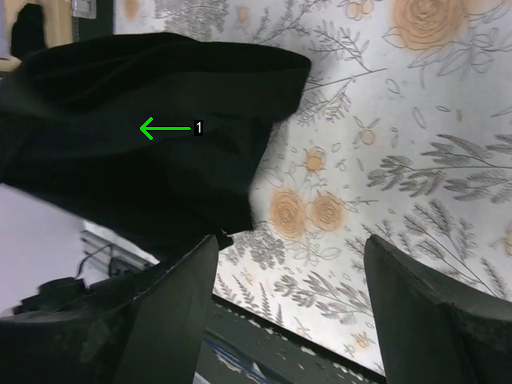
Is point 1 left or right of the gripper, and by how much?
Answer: 82 mm left
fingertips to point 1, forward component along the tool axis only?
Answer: Around 69 mm
